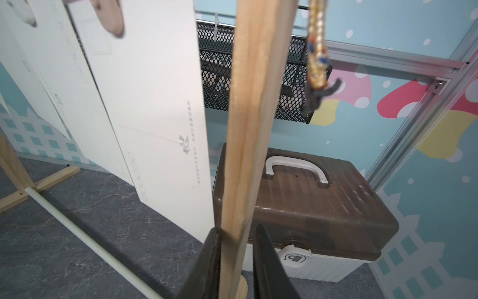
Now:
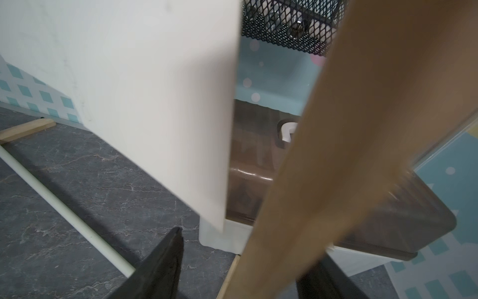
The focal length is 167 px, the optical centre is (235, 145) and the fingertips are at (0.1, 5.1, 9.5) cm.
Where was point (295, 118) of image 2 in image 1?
[282, 153]
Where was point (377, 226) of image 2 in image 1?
[343, 235]
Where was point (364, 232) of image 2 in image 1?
[334, 240]
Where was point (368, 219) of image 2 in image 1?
[333, 229]
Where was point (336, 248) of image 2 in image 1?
[314, 255]
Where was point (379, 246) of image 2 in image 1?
[349, 251]
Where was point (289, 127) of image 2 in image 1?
[272, 160]
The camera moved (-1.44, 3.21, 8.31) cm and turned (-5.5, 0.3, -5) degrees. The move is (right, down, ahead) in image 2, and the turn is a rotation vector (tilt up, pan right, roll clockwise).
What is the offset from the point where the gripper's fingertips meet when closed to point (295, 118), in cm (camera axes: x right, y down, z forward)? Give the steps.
Match in image 1: (282, 153)
Lens distortion: small, but non-square pixels can throw off triangulation
Depth ≈ 31.0 cm
Right of the camera ≈ 11.1 cm
Down from the camera ≈ -4.5 cm
From the fingertips = (right, down, depth) - fingertips = (11.1, -4.5, 31.0) - (0.1, 5.1, 9.5) = (11.0, -9.6, 21.5) cm
Between the fingers? no
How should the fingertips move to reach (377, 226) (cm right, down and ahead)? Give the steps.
Match in image 1: (343, 235)
Lens distortion: small
Corrected for the turn = (343, 235) rotated by (5.5, -0.3, 5) degrees = (330, 223)
Shift in x = 330 - 377 = -47 px
Pixels from centre = 330 - 235 = 95 px
Depth = (focal length * move right - pixels from centre * move ahead) / shift = (167 * (-1.44) - 95 * 8.31) / (-47) = (-240.48 - 789.45) / (-47) = -1029.93 / (-47) = 21.9 cm
Right of the camera ≈ 18.7 cm
Down from the camera ≈ 10.0 cm
From the fingertips = (right, down, depth) - fingertips = (18.7, 10.0, 21.9) - (0.1, 5.1, 9.5) = (18.6, 4.9, 12.4) cm
Between the fingers? no
